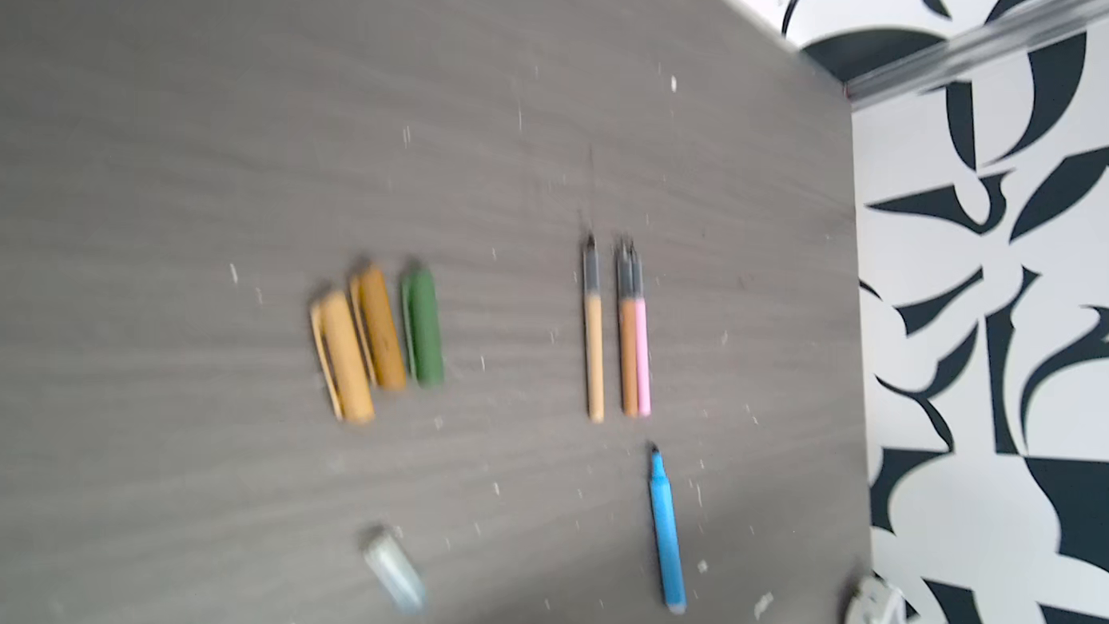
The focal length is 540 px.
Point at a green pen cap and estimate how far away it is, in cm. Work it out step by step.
Pixel: (417, 286)
Opposite edges: (414, 265), (429, 385)
Apparent size = sqrt((429 - 414)^2 + (385 - 265)^2) = 121 px
Actual size: about 6.3 cm
Depth = focal length * actual size / apparent size = 540 * 6.3 / 121 = 28.1 cm
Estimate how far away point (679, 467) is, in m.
0.45
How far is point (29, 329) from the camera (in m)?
0.19
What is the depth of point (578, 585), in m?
0.36
